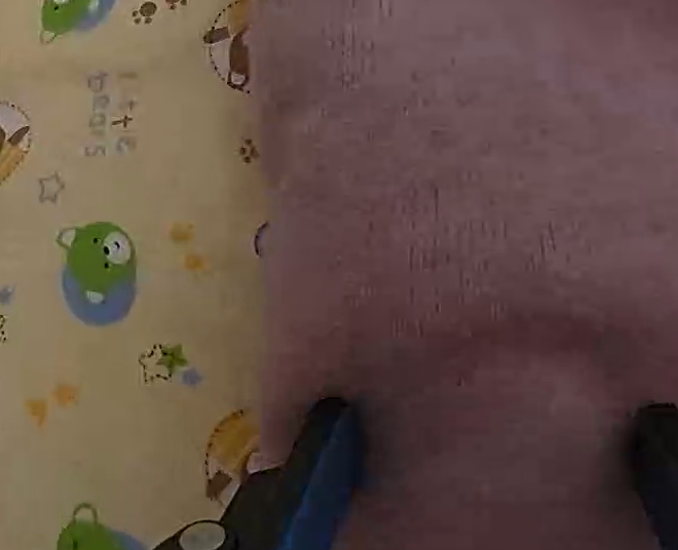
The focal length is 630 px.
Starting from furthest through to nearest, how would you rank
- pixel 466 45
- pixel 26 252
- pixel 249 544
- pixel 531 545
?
pixel 26 252, pixel 466 45, pixel 531 545, pixel 249 544

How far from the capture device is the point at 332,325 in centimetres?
11.8

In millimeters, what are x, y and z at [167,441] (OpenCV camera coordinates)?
(-43, 40, 149)

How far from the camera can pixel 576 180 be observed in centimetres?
11.3

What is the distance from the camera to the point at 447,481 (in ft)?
0.355

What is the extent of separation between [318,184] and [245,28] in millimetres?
72

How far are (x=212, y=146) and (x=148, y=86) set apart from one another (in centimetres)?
2.7

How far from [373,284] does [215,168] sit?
0.228 feet

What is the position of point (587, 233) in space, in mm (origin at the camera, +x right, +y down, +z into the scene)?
(45, -8, 110)

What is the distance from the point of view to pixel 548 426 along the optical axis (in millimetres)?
106

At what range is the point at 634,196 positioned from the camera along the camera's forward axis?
11.2 cm

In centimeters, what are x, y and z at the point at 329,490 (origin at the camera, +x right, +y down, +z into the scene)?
(-0.3, 3.5, 10.1)

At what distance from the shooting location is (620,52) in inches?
4.77

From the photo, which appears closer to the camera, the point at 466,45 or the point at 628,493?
the point at 628,493

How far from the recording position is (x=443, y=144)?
0.389ft

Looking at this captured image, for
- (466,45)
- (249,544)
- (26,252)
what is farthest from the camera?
(26,252)

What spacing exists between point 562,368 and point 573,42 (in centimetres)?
7.0

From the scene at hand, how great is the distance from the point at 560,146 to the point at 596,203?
0.044 feet

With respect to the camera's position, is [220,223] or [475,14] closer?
[475,14]

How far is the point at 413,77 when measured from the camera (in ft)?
0.406

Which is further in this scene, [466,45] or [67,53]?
[67,53]

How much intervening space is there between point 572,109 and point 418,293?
0.049 metres

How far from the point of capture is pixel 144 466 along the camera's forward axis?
0.147 metres
